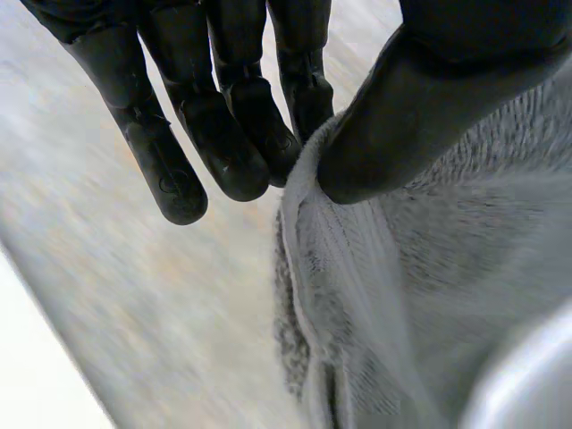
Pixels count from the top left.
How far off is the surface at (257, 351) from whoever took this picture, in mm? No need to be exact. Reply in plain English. The z-distance from the camera to the surface at (257, 351) is 490 mm.
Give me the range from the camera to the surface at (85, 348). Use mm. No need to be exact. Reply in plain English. The camera depth at the surface at (85, 348) is 486 mm.
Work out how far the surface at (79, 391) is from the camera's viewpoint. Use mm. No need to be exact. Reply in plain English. The estimated depth of the surface at (79, 391) from the camera is 473 mm.
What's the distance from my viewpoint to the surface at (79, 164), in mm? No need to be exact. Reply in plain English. In this image, the depth of the surface at (79, 164) is roughly 528 mm.
